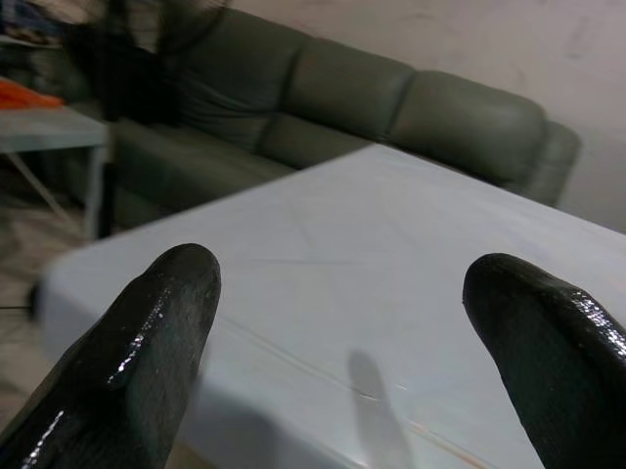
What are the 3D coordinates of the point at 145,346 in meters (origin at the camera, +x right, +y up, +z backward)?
(-0.027, -0.018, -0.062)

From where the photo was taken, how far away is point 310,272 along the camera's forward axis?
0.883 ft

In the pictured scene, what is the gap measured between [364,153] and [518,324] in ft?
2.11

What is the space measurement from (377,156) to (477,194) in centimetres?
19.1

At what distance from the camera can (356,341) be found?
218 millimetres

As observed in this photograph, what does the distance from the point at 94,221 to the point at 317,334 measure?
1.25 meters

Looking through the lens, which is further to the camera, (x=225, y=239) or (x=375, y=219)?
(x=375, y=219)

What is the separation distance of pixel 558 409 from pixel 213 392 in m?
0.14

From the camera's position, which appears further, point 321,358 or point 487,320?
point 321,358

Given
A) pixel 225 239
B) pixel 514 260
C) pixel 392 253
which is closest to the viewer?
pixel 514 260

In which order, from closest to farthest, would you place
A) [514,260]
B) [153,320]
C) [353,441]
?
[153,320] < [514,260] < [353,441]

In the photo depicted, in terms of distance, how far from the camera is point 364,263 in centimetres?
30.8

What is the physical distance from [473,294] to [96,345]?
8.2 cm

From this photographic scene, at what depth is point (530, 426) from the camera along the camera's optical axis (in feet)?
0.25

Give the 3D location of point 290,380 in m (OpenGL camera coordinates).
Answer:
(-0.013, -0.066, -0.177)

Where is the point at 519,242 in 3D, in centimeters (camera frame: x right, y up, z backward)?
(25.1, -1.2, -49.4)

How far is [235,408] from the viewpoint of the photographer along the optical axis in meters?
0.17

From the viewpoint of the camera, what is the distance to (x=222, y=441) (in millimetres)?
172

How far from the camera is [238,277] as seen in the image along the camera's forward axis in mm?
236

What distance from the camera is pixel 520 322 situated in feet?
0.26

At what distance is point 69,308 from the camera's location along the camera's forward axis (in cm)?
18.6

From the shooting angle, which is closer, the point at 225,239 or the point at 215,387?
the point at 215,387
